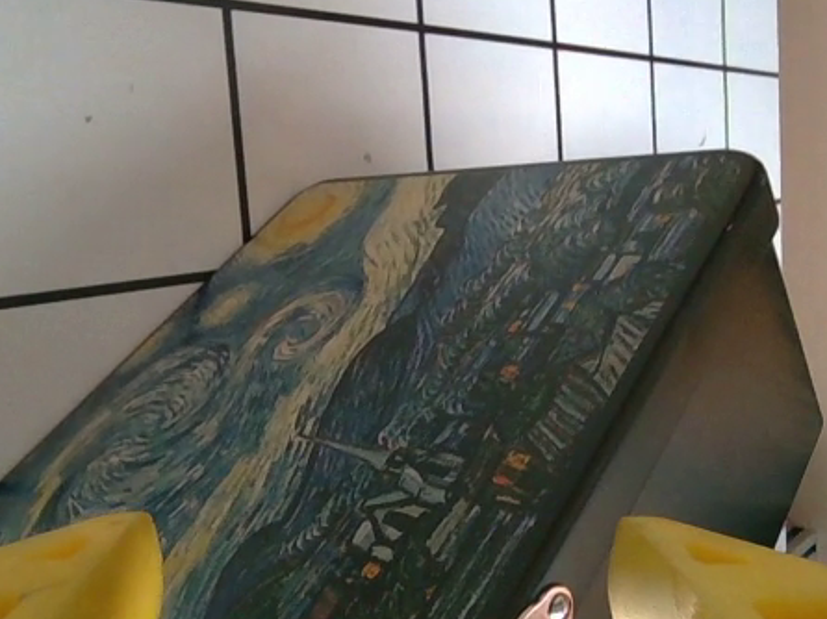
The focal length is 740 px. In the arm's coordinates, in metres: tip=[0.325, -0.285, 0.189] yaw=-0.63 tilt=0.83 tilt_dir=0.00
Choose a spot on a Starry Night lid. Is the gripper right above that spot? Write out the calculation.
Starry Night lid: pixel (360, 427)
Where the gripper would land: (3, 390)
Error right in the picture ≈ 0.037 m
Error up in the picture ≈ 0.004 m
Picture right, in the arm's axes = (cos(yaw), sin(yaw)) = (cos(-0.63), sin(-0.63)) = (0.808, -0.589)
Picture up, in the arm's axes = (-sin(yaw), cos(yaw)) = (0.589, 0.808)
Move = error right × picture right + error up × picture up = 0.037 × (0.808, -0.589) + 0.004 × (0.589, 0.808) = (0.032, -0.019) m
Goal = tip + move = (0.325, -0.285) + (0.032, -0.019) = (0.357, -0.304) m
Distance to move = √(0.032² + (-0.019)²) = 0.037 m
Lined up (within 0.02 m)? 0.037 ≥ 0.02, so no
